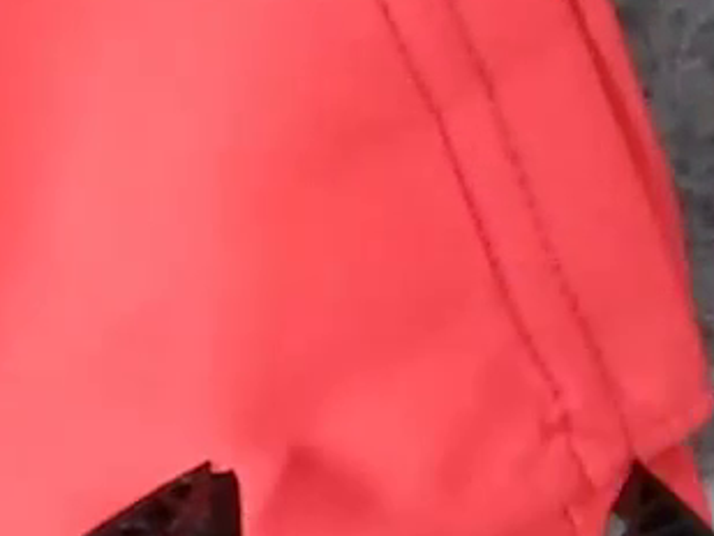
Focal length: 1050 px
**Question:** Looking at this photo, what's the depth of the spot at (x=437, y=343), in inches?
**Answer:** 5.2

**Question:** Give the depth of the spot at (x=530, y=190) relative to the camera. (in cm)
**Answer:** 12.6

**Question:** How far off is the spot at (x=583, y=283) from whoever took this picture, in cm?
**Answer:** 12.7

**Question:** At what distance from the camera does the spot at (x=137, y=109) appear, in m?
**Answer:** 0.134

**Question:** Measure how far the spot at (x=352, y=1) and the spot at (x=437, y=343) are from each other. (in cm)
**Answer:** 4.2

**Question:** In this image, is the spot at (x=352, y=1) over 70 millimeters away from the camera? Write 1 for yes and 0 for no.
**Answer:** 1

